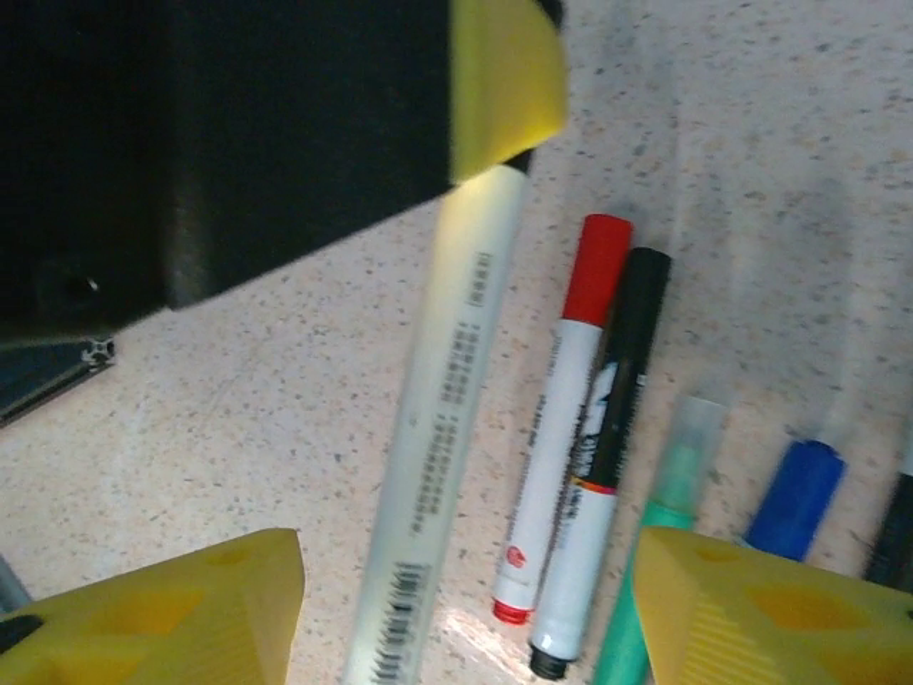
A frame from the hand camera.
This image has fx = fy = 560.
Please estimate how far the black cap located at x=549, y=664 lies ahead of the gripper tips along its pointing axis.
(1) 4.9 cm
(2) 7.1 cm
(3) 3.4 cm
(1)
Measure the gap from the fingertips to the red cap located at x=604, y=246.
(1) 12.9 cm
(2) 25.2 cm
(3) 6.7 cm
(1)
How much further along its pointing direction must the tool tip go to reach the level of the blue cap located at x=809, y=471?
(1) 2.3 cm
(2) 5.5 cm
(3) 1.5 cm
(4) 3.6 cm
(2)
How far does the black cap located at x=549, y=664 sit to either side of the jaws?
(1) right: 2.8 cm
(2) left: 2.8 cm
(1)
can u tell if the blue cap located at x=809, y=471 is left or right of gripper
(1) left
(2) right
(2)
